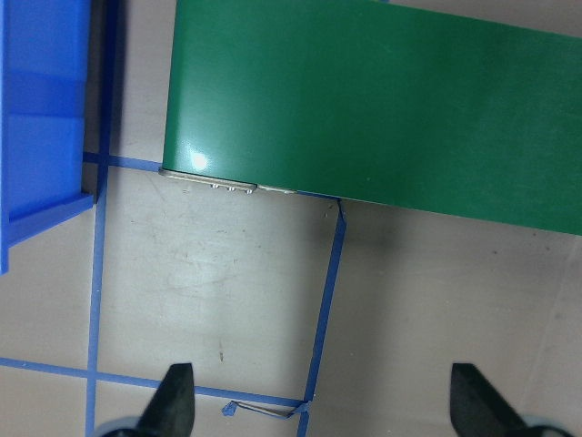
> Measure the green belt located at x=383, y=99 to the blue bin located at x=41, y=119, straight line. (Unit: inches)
10.5
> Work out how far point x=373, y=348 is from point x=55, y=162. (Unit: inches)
14.1
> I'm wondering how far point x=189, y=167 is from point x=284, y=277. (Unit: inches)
6.3
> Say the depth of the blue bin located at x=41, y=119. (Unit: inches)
12.8
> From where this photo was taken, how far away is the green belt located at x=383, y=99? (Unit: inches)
12.9
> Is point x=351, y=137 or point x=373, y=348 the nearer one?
point x=351, y=137
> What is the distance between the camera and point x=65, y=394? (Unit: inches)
18.6
